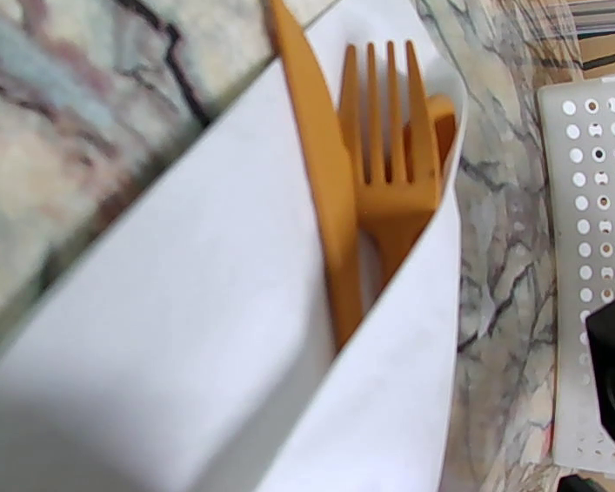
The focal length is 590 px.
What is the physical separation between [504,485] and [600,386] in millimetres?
136

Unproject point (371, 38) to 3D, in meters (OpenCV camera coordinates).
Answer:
(0.019, -0.056, 0.149)

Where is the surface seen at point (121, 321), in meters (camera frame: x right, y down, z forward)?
(-0.026, 0.010, 0.078)

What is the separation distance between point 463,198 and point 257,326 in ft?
0.423

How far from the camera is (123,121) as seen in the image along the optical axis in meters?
0.083

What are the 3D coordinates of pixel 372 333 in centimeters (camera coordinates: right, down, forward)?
(1.3, 1.7, 11.7)

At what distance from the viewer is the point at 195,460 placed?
0.086 metres

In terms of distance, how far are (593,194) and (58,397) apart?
0.342 m

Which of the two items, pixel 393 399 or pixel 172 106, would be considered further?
pixel 393 399

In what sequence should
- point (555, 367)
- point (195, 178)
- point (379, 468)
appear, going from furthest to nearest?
point (555, 367)
point (379, 468)
point (195, 178)

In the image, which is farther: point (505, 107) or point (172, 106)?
point (505, 107)

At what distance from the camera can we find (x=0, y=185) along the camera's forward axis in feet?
0.218

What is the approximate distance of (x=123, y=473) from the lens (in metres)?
0.075

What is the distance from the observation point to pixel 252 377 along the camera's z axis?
96mm

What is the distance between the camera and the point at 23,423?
0.065 meters

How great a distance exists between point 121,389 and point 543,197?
0.314 metres

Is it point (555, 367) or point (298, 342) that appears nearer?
point (298, 342)

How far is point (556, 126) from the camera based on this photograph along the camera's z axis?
1.099 feet

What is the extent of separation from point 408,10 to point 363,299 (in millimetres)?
104

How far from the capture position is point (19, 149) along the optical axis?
69 millimetres

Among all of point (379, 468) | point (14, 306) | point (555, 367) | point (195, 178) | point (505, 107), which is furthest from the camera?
point (555, 367)

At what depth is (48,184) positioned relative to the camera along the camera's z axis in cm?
7.2
